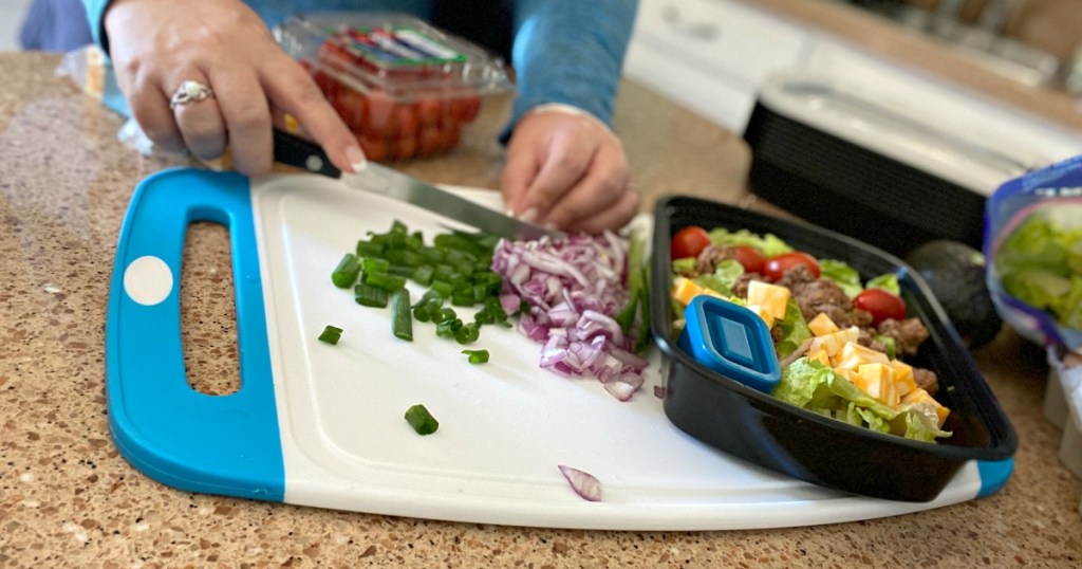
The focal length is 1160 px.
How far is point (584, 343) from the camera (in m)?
0.624
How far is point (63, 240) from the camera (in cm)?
61.8
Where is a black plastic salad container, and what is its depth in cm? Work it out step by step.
Pixel: (813, 430)
Endpoints: (650, 283), (1004, 460)
Span in pixels = √((1004 − 650)² + (460 − 283)²) = 396 px
Physical span ≈ 19.0 cm
Distance from the camera = focal length × physical span / span in pixels = 1160 × 19.0 / 396 = 55.7 cm
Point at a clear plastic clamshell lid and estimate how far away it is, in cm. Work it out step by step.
Pixel: (393, 53)
Endpoints: (276, 32), (507, 77)
Span in pixels = √((507 − 276)² + (77 − 32)²) = 235 px
Physical span ≈ 16.1 cm
Distance from the camera = focal length × physical span / span in pixels = 1160 × 16.1 / 235 = 79.5 cm
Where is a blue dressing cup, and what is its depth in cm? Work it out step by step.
Pixel: (730, 342)
Endpoints: (687, 307), (779, 381)
Span in pixels = √((779 − 687)² + (381 − 307)²) = 118 px
Physical span ≈ 5.8 cm
Distance from the camera = focal length × physical span / span in pixels = 1160 × 5.8 / 118 = 57.0 cm
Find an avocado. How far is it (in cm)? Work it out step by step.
Pixel: (958, 288)
Endpoints: (930, 241), (991, 340)
Span in pixels = √((991 − 930)² + (340 − 241)²) = 116 px
Physical span ≈ 7.3 cm
Distance from the camera = focal length × physical span / span in pixels = 1160 × 7.3 / 116 = 73.0 cm
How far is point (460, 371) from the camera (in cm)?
59.4
